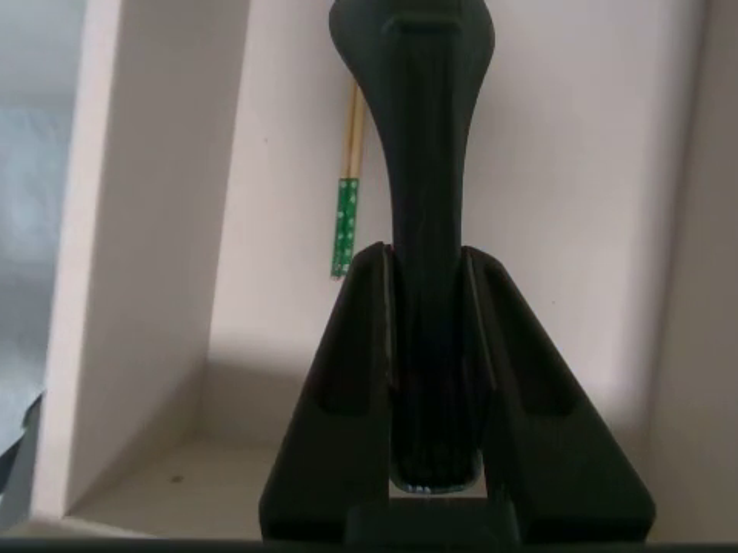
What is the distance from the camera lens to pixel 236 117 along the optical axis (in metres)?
0.385

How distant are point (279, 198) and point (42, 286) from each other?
0.704 meters

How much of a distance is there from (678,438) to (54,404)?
369 mm

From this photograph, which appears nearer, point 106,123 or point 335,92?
point 106,123

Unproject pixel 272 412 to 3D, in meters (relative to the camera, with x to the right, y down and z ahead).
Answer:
(-0.076, 0.108, 0.399)

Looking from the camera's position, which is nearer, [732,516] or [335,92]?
[732,516]

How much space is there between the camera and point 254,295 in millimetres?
400

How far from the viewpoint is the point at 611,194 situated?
0.371 m

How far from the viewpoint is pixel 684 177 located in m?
0.343

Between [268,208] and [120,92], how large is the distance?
0.480 ft

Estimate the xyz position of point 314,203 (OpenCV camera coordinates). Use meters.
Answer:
(-0.043, -0.058, 0.396)

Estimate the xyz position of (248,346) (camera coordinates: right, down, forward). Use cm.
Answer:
(-9.6, 5.6, 40.1)

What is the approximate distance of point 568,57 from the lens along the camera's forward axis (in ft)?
1.219

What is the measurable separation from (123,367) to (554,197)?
31.9 centimetres

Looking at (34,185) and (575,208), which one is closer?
(575,208)

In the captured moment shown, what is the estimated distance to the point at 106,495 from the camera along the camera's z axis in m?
0.296

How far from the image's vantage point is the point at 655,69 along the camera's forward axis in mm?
363

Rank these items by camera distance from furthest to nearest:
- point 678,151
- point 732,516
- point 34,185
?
point 34,185 > point 678,151 > point 732,516

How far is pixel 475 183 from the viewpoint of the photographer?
1.264 feet

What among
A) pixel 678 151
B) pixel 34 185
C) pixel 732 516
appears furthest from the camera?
pixel 34 185

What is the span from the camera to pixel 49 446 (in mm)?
270

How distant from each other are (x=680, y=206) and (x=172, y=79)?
1.150ft

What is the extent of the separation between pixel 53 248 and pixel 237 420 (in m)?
0.679
